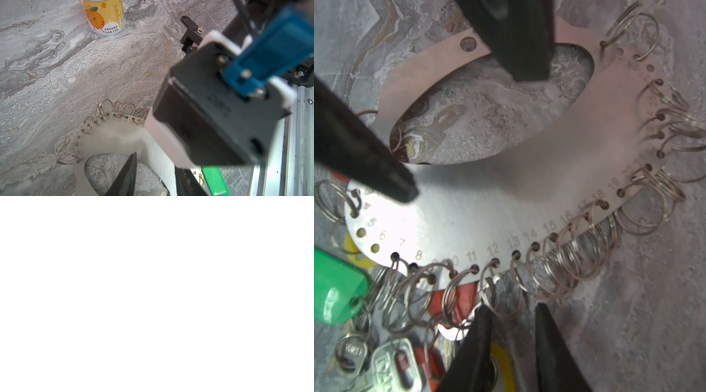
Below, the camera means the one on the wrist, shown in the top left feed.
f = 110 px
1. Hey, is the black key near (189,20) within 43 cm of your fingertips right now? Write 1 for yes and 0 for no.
1
